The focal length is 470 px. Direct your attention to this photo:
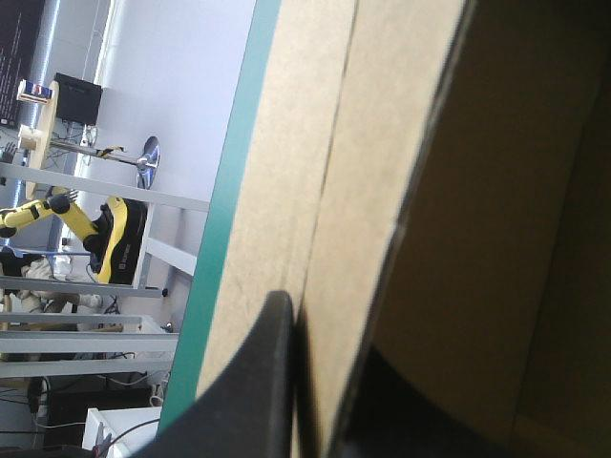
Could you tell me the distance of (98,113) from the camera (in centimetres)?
310.1

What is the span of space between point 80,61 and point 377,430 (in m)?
3.622

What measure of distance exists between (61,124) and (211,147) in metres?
1.686

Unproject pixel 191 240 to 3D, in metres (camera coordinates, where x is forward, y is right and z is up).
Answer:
(1.807, -0.421, -0.136)

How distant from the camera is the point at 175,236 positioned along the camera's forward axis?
1923 millimetres

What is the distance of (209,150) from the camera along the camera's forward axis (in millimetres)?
1837

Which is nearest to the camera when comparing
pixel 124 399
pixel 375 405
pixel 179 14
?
pixel 375 405

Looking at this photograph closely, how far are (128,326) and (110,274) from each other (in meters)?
0.270

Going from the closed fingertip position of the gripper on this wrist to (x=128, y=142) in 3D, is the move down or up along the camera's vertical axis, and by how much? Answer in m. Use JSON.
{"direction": "up", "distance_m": 0.369}

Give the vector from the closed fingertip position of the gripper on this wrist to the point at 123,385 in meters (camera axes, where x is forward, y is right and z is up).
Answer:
(1.460, -0.591, -0.565)

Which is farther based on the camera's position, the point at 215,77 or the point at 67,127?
the point at 67,127

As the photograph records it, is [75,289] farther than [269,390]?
Yes

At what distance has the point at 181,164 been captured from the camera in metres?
2.004

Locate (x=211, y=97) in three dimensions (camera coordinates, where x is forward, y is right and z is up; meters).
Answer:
(1.893, -0.360, 0.432)

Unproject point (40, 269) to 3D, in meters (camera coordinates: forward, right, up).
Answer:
(2.542, -1.391, -0.342)

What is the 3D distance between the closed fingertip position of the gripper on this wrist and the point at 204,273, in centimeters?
51.8

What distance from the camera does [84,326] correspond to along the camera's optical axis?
1.859 m

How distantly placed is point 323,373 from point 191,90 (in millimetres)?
2093

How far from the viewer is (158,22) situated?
8.183ft

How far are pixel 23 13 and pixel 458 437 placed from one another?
142.97 inches

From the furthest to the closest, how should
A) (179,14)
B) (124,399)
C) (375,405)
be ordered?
(179,14) > (124,399) > (375,405)

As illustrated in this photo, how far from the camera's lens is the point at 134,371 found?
1.560 m

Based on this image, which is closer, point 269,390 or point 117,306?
point 269,390

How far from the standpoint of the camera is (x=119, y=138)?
2.653 metres

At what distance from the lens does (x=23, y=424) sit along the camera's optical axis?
1.812m

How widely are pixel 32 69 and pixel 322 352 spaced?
11.669 ft

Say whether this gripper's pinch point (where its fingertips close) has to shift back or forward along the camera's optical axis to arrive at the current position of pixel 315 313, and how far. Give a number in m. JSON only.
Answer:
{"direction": "back", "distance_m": 0.031}
